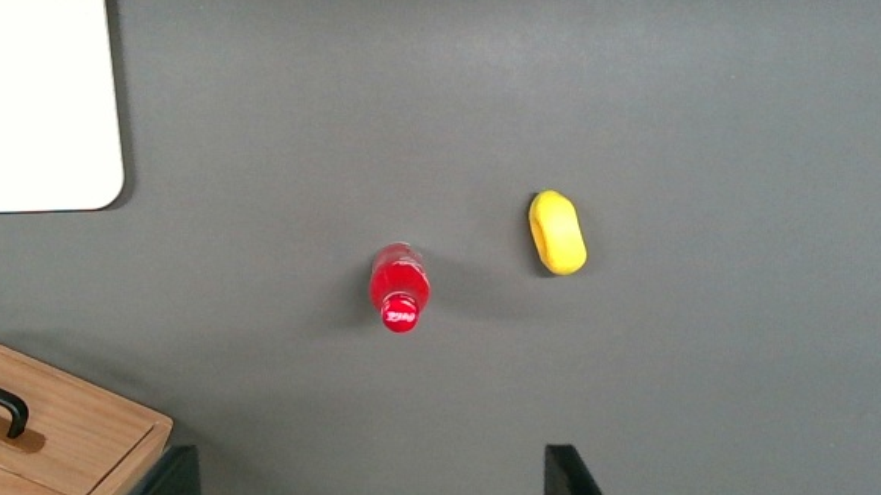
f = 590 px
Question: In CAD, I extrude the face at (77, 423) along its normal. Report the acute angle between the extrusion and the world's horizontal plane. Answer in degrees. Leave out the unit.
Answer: 5

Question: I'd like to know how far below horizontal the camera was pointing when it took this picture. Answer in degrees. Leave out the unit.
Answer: 79

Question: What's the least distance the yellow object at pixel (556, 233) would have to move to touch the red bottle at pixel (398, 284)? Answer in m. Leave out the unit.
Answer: 0.117

